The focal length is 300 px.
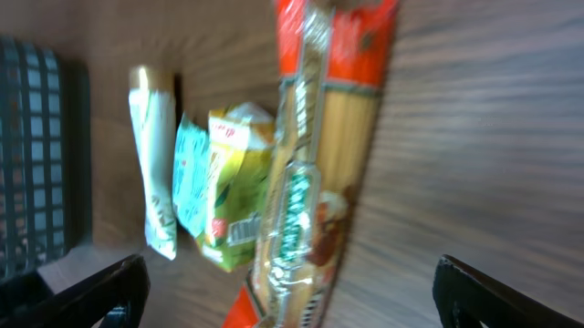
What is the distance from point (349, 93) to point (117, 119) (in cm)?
39.9

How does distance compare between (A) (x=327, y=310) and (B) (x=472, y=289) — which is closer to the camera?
(B) (x=472, y=289)

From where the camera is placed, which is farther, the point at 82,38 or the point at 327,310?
the point at 82,38

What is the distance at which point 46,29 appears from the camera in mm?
611

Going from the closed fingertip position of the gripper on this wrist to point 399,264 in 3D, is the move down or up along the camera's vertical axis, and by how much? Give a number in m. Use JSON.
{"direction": "down", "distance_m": 0.038}

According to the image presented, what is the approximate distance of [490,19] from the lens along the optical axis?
0.560ft

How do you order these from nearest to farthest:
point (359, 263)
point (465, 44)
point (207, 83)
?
1. point (465, 44)
2. point (359, 263)
3. point (207, 83)

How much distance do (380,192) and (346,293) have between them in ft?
0.289

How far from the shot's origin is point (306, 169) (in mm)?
188

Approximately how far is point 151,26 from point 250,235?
305 millimetres

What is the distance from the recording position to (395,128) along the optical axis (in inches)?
8.11

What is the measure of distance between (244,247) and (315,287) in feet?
0.233

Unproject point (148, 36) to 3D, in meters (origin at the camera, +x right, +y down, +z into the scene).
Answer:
(-0.185, -0.165, 0.385)

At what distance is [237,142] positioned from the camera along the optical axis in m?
0.225

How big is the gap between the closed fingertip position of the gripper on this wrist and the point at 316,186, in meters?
0.099

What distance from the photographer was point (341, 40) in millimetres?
175

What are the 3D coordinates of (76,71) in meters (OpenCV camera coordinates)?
(-0.354, -0.152, 0.487)

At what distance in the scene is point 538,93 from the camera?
160mm

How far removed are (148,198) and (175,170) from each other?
0.041m

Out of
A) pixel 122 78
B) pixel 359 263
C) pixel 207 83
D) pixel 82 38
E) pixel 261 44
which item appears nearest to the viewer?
pixel 359 263

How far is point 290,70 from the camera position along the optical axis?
7.33 inches

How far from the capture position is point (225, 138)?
0.754 feet

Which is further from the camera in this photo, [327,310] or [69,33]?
[69,33]

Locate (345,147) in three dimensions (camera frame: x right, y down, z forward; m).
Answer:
(0.037, -0.010, 0.194)

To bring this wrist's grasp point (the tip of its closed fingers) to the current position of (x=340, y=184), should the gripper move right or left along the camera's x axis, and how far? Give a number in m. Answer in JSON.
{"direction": "right", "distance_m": 0.035}

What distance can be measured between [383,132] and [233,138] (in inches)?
4.38

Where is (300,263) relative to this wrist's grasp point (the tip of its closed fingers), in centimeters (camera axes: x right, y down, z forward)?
(0.8, 3.6, 11.2)
